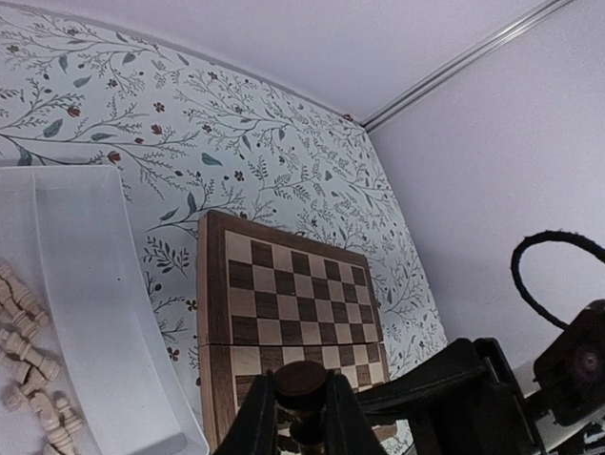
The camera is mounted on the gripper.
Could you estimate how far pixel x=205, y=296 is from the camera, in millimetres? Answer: 297
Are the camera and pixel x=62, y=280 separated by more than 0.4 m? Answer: No
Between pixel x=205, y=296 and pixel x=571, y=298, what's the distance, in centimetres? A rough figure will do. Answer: 73
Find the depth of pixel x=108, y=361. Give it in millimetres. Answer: 219
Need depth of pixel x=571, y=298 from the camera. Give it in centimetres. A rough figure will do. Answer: 54
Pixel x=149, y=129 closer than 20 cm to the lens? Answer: No
